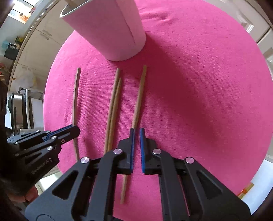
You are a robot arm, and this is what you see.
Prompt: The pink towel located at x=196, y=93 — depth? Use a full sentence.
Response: The pink towel located at x=196, y=93 is at a depth of 0.116 m.

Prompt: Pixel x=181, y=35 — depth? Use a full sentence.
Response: Pixel x=181, y=35 is at a depth of 0.126 m.

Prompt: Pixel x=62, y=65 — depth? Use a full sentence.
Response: Pixel x=62, y=65 is at a depth of 0.188 m.

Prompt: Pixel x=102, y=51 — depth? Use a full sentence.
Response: Pixel x=102, y=51 is at a depth of 0.125 m.

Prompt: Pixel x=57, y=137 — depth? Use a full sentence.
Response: Pixel x=57, y=137 is at a depth of 0.107 m.

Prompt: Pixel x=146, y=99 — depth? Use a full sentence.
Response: Pixel x=146, y=99 is at a depth of 0.127 m.

